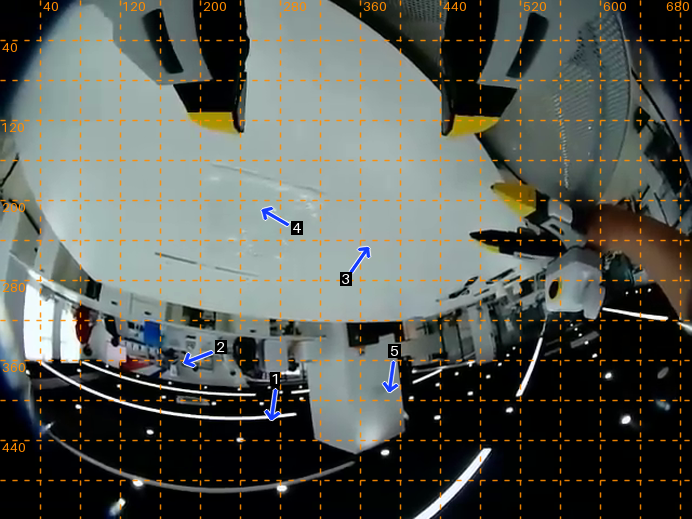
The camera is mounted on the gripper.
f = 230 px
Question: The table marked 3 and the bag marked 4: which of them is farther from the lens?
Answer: The table.

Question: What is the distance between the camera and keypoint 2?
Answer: 4.52 meters.

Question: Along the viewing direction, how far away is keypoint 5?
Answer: 2.91 meters.

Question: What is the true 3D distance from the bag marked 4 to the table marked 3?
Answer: 0.24 meters.

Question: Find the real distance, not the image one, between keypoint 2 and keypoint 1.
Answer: 3.01 meters.

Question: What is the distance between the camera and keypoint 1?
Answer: 3.64 meters.

